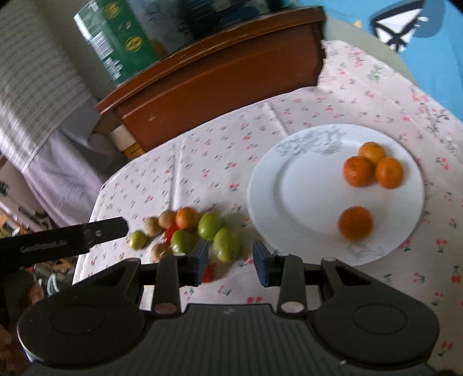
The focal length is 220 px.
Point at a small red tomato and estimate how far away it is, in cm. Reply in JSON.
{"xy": [167, 235], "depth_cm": 26.5}
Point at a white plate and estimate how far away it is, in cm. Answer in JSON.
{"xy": [299, 193], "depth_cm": 23.9}
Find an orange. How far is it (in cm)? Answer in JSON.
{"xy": [356, 221], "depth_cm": 16.1}
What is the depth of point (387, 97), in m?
0.21
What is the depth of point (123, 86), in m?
0.35
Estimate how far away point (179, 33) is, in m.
0.43
